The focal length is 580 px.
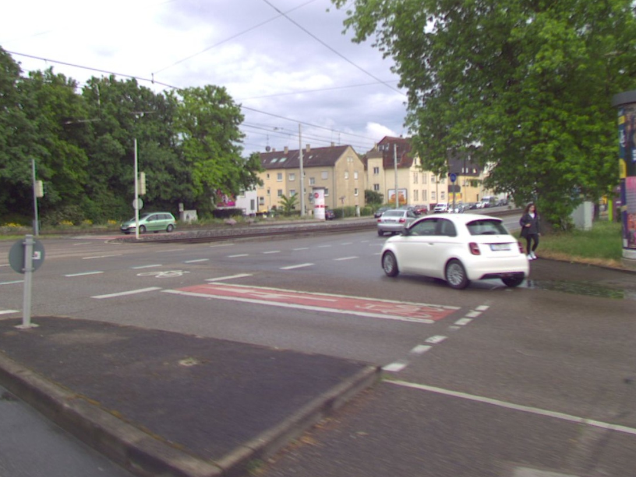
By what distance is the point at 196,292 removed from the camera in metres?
10.9

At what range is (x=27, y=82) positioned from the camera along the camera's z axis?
4232 centimetres

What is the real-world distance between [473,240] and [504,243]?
2.01 feet

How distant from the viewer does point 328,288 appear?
11728 mm

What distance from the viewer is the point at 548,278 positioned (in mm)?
11536

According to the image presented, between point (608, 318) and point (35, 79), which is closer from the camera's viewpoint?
point (608, 318)

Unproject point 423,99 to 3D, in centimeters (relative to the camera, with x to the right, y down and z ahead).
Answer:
(395, -509, 2187)

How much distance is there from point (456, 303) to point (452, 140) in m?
10.6

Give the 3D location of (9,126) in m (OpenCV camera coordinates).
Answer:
(-20.91, -7.34, 37.82)

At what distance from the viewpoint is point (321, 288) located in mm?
11683

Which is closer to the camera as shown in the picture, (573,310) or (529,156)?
(573,310)

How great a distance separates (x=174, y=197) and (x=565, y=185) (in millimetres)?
40062

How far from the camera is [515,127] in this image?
18699 millimetres

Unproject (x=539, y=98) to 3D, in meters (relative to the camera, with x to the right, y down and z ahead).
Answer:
(7.26, -4.48, 19.41)

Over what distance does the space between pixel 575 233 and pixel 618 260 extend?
441 cm

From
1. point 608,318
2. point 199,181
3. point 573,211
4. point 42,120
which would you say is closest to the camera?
point 608,318

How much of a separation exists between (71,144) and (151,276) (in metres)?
37.7

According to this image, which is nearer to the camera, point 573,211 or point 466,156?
point 573,211

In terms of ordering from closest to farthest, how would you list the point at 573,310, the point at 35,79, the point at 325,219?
the point at 573,310 < the point at 35,79 < the point at 325,219

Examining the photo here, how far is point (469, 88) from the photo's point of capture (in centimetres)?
1969

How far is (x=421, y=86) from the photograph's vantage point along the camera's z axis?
20670mm

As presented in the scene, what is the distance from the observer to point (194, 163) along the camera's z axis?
6086cm

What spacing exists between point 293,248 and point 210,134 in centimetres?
3556
